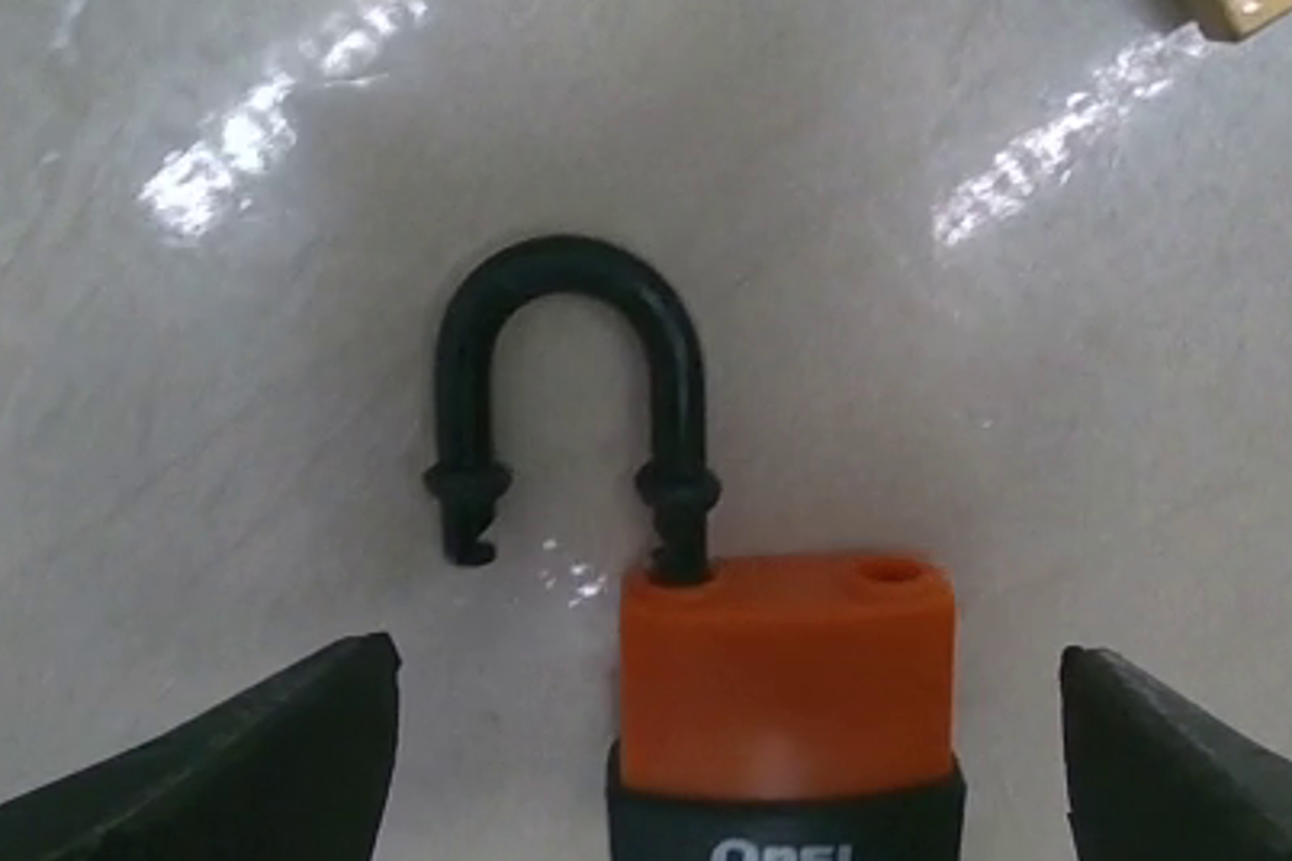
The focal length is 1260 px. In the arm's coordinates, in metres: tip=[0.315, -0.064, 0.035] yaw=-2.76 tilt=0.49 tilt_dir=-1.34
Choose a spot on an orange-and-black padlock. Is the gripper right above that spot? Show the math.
Orange-and-black padlock: pixel (785, 772)
Where the gripper would land: (725, 662)
Error right in the image ≈ 0.007 m
Error up in the image ≈ -0.015 m
Image right, in the arm's axes = (cos(yaw), sin(yaw)) = (cos(-2.76), sin(-2.76)) = (-0.928, -0.372)
Image up, in the arm's axes = (-sin(yaw), cos(yaw)) = (0.372, -0.928)
Move = error right × image right + error up × image up = 0.007 × (-0.928, -0.372) + (-0.015) × (0.372, -0.928) = (-0.012, 0.011) m
New position = tip + move = (0.315, -0.064) + (-0.012, 0.011) = (0.303, -0.053) m
Length of the move = √((-0.012)² + 0.011²) = 0.016 m
Lined up (within 0.02 m)? 0.016 < 0.02, so yes
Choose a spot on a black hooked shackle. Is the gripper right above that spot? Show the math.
Black hooked shackle: pixel (564, 261)
Where the gripper would land: (725, 662)
Error right in the image ≈ -0.017 m
Error up in the image ≈ 0.046 m
Image right, in the arm's axes = (cos(yaw), sin(yaw)) = (cos(-2.76), sin(-2.76)) = (-0.928, -0.372)
Image up, in the arm's axes = (-sin(yaw), cos(yaw)) = (0.372, -0.928)
Move = error right × image right + error up × image up = -0.017 × (-0.928, -0.372) + 0.046 × (0.372, -0.928) = (0.033, -0.036) m
New position = tip + move = (0.315, -0.064) + (0.033, -0.036) = (0.348, -0.100) m
Length of the move = √(0.033² + (-0.036)²) = 0.049 m
Lined up (within 0.02 m)? 0.049 ≥ 0.02, so no
